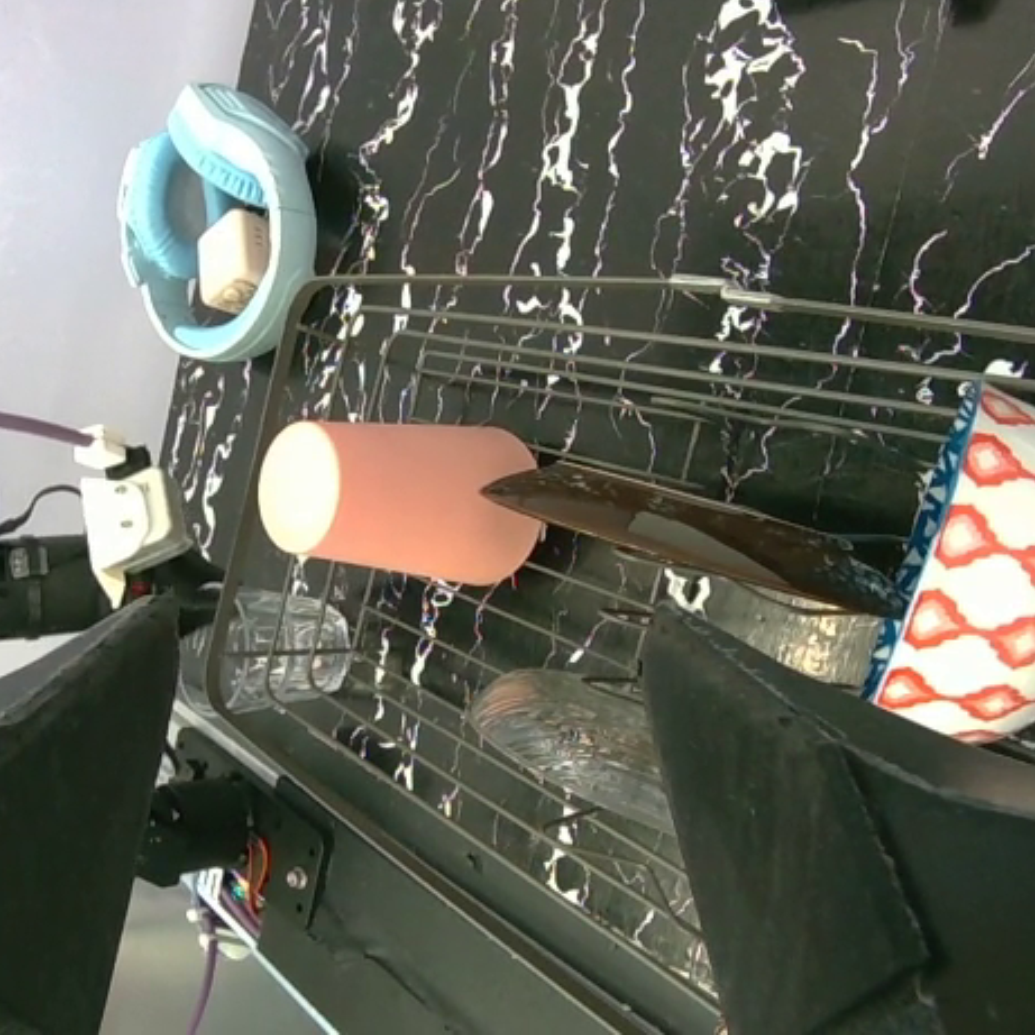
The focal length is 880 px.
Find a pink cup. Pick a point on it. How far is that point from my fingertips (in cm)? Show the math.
Where the fingertips would meet: at (400, 620), depth ≈ 14.9 cm
Pink cup: at (385, 497), depth ≈ 39.3 cm
Ahead = object depth - fingertip depth = 39.3 - 14.9 = 24.4 cm
Right of the fingertips ≈ -1.0 cm
Down from the fingertips ≈ -2.3 cm
Straight-line distance = sqrt(ahead^2 + right^2 + down^2) = sqrt(24.4^2 + (-1.0)^2 + (-2.3)^2) = 24.5 cm
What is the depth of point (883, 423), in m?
0.367
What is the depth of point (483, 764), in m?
0.501
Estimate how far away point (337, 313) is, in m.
0.641
